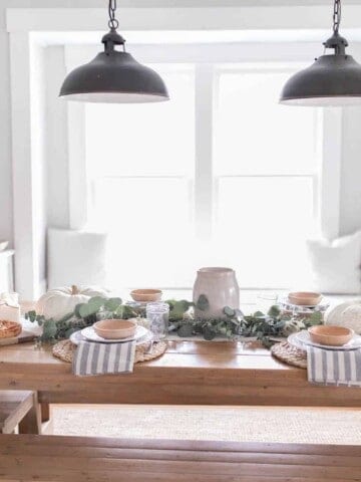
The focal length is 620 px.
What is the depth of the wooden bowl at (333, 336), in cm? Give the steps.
Edges: (308, 332), (352, 336)
True size ≈ 15.3 cm
Size in the image = √((352 - 308)² + (336 - 332)²) = 44 px
Distance from the camera = focal length × true size / size in the image = 620 × 15.3 / 44 = 215.6 cm
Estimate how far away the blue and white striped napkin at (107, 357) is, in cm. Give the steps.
Edges: (73, 357), (135, 357)
True size ≈ 20.6 cm
Size in the image = 135 - 73 = 62 px
Distance from the camera = focal length × true size / size in the image = 620 × 20.6 / 62 = 206.0 cm
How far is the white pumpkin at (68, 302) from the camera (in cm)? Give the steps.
Edges: (39, 315), (98, 287)
True size ≈ 26.1 cm
Size in the image = √((98 - 39)² + (315 - 287)²) = 65 px
Distance from the camera = focal length × true size / size in the image = 620 × 26.1 / 65 = 249.0 cm
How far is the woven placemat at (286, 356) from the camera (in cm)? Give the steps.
Edges: (271, 347), (306, 367)
True size ≈ 14.1 cm
Size in the image = √((306 - 271)² + (367 - 347)²) = 40 px
Distance from the camera = focal length × true size / size in the image = 620 × 14.1 / 40 = 218.6 cm
